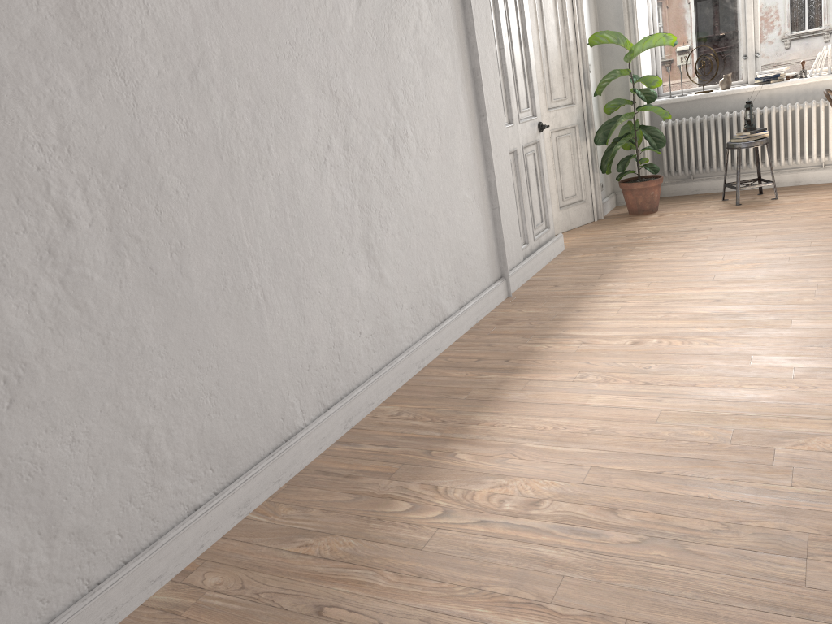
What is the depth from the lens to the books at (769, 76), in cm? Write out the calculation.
Opposite edges: (754, 78), (785, 74)
True size parallel to the image plane ~ 27.9 cm
Size in the image = sqrt((785 - 754)**2 + (78 - 74)**2) = 31 px
Focal length ~ 720 px
Depth = focal length * true size / size in the image = 720 * 27.9 / 31 = 648.0 cm
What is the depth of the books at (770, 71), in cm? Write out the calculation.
Opposite edges: (755, 73), (787, 70)
True size parallel to the image plane ~ 28.8 cm
Size in the image = sqrt((787 - 755)**2 + (73 - 70)**2) = 32 px
Depth = focal length * true size / size in the image = 720 * 28.8 / 32 = 648.0 cm
